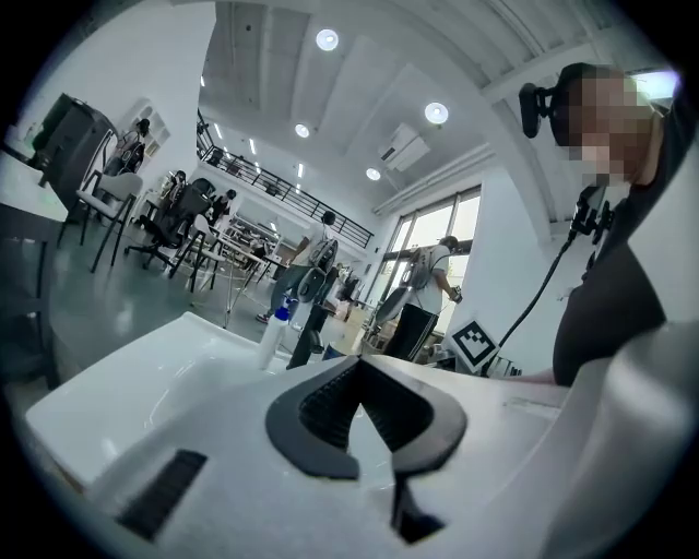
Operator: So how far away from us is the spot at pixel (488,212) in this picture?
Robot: 2586 millimeters
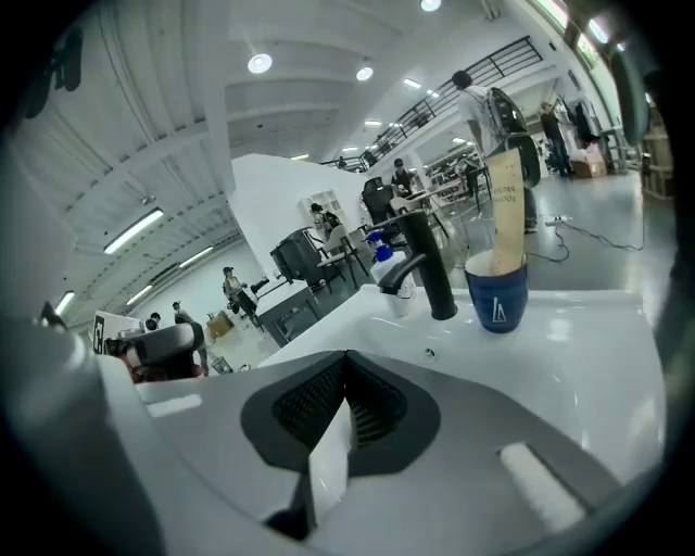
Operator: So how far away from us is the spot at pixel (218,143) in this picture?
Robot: 1432 millimeters
